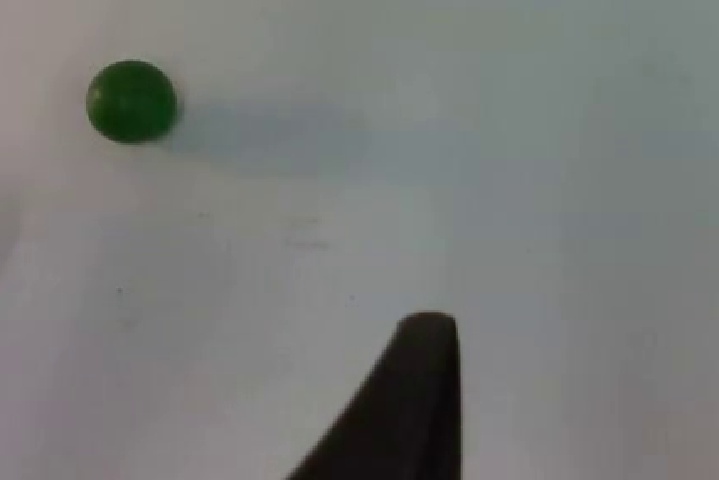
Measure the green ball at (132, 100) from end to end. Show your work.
Actual span ≈ 4.2 cm
Opposite edges: (132, 61), (132, 142)
Span in pixels = 142 − 61 = 81 px
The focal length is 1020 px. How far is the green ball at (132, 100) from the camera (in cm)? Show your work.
Depth = focal length × actual span ÷ span in pixels = 1020 × 4.2 ÷ 81 = 52.9 cm
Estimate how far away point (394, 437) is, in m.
0.09
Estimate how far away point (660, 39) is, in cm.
58.4
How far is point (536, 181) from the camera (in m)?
0.54
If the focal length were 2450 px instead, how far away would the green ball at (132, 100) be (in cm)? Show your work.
Depth = focal length × actual span ÷ span in pixels = 2450 × 4.2 ÷ 81 = 127.0 cm
